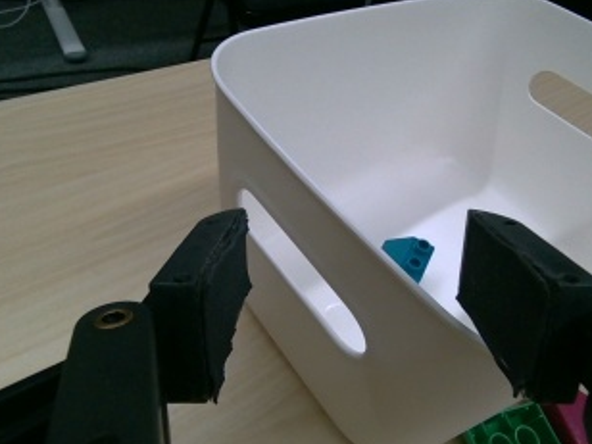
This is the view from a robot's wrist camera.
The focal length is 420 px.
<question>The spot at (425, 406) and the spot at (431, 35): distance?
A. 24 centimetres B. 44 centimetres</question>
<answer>A. 24 centimetres</answer>
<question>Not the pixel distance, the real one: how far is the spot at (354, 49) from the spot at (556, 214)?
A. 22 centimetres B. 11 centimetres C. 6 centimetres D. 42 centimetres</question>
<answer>A. 22 centimetres</answer>
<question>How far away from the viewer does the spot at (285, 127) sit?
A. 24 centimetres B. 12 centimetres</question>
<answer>A. 24 centimetres</answer>
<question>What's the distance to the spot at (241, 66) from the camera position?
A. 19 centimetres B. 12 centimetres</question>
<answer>A. 19 centimetres</answer>
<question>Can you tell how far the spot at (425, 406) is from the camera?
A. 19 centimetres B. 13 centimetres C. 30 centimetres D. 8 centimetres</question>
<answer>B. 13 centimetres</answer>
